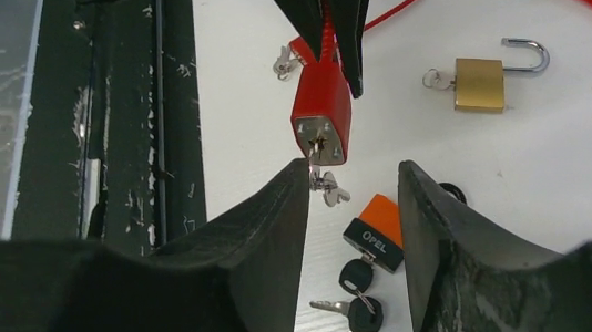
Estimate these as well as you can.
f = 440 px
From the camera's spot, on which side of the brass padlock should I tell someone to look for the small key at <365, 322>, left or right?
left

Suppose the brass padlock gets bumped rightward in the photo. Does that move it toward the centre?
no

With image rows numbered from the top starting at zero, is the row number of the brass padlock smaller than that of the small key at <365, 322>?
yes

Measuring in pixels up from the bottom edge of the photo, is the brass padlock at a lesser height than the small key at <365, 322>?
no

